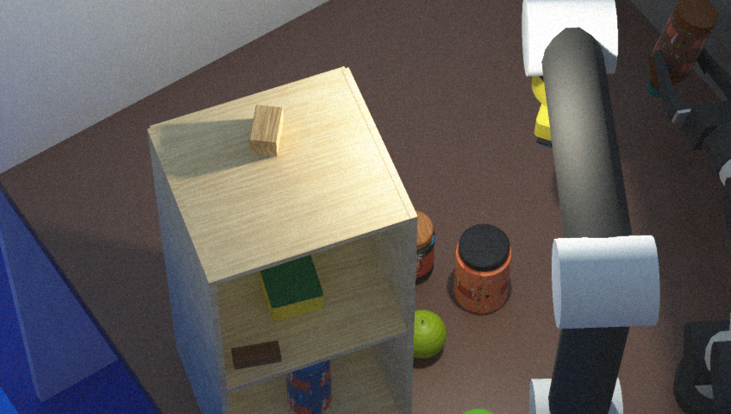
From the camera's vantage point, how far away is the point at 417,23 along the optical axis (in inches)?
144.04

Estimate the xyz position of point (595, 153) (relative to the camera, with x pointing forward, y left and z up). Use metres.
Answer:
(2.853, -0.269, 0.063)

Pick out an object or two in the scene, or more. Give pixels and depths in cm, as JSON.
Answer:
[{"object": "block", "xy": [256, 354], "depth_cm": 302.1}]

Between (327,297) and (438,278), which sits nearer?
(327,297)

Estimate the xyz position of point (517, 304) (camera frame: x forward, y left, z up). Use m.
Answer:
(3.392, -0.212, -0.136)

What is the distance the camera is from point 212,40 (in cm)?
357.8

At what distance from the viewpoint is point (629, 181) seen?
3.504m

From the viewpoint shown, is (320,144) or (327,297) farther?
(327,297)

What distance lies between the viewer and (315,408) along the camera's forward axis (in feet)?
10.706

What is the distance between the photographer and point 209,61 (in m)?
3.616

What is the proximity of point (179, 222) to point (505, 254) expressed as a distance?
579mm

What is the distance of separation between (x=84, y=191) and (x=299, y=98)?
0.656 metres

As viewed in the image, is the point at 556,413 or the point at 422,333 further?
the point at 422,333

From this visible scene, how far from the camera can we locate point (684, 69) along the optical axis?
11.272 feet

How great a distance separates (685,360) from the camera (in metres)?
3.255

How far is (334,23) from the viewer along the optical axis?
365.9 cm

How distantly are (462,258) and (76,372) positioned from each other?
1006 millimetres

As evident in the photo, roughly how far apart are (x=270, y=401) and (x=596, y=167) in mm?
686
